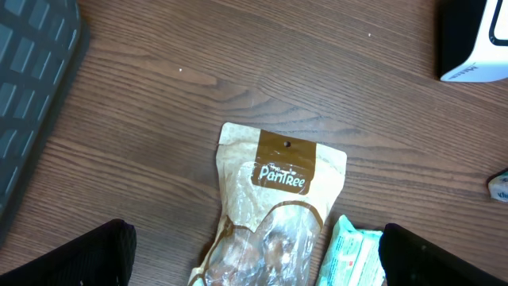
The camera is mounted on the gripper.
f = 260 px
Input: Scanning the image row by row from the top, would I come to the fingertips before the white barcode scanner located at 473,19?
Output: No.
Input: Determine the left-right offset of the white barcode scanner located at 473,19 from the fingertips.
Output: Should be 23.9 centimeters right.
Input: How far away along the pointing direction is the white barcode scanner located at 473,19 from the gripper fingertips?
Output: Around 24.0 centimeters to go.
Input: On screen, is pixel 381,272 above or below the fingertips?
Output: In the image, pixel 381,272 is below the fingertips.
